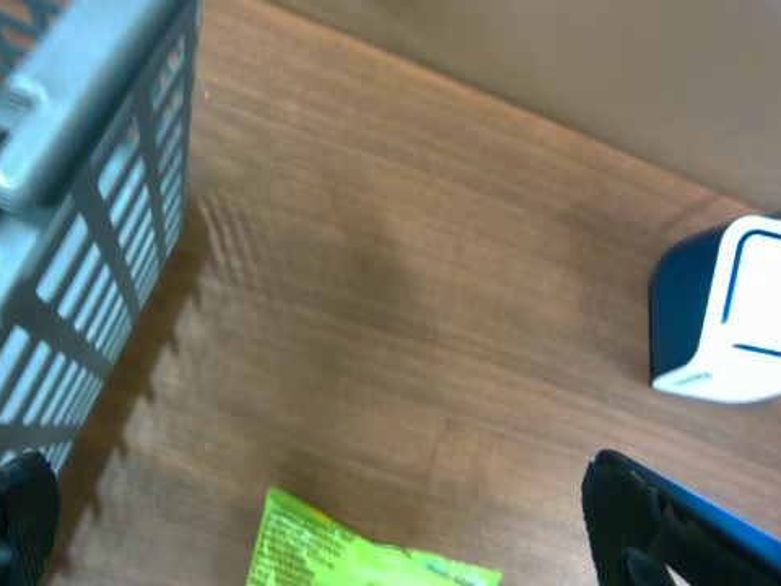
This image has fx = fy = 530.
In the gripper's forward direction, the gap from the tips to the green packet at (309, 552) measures 0.14 meters.
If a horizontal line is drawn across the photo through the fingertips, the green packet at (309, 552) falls below it.
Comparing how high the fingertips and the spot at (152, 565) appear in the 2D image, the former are higher.
